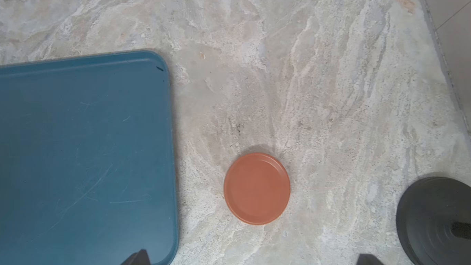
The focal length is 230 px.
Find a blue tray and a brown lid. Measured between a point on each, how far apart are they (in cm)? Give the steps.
Blue tray: pixel (54, 197), depth ≈ 28.8 cm
Brown lid: pixel (258, 189), depth ≈ 28.3 cm
Offset in the image plane ≈ 25.4 cm
Depth offset = 28.8 - 28.3 = 0.5 cm
Distance = √(offset in the image plane² + depth offset²) = √(25.4² + 0.5²) = 25.4 cm
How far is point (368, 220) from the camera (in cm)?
29.2
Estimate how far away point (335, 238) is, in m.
0.288
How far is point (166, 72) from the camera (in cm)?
32.4
